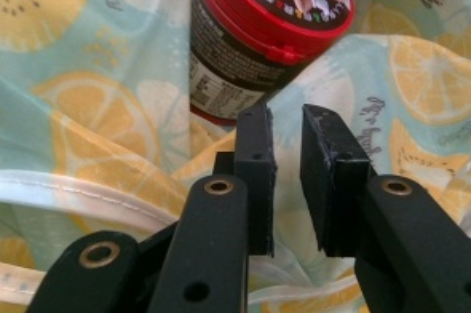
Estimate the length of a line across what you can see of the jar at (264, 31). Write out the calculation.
Physical span ≈ 5.8 cm
Edge pixels: (192, 31), (345, 31)
Span in the image = 345 - 192 = 153 px
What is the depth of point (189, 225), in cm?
6.3
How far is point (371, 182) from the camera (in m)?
0.075
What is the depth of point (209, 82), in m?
0.148
